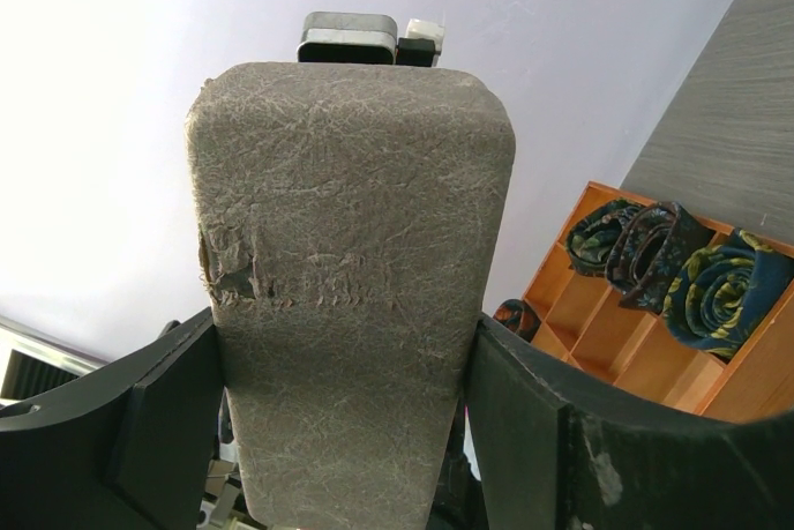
1. Estimate the distance from the fingertips to the cloth at 729,284. In centimeters, please. No need to be exact. Tell me briefly.
Around 35 centimetres to the cloth at 729,284.
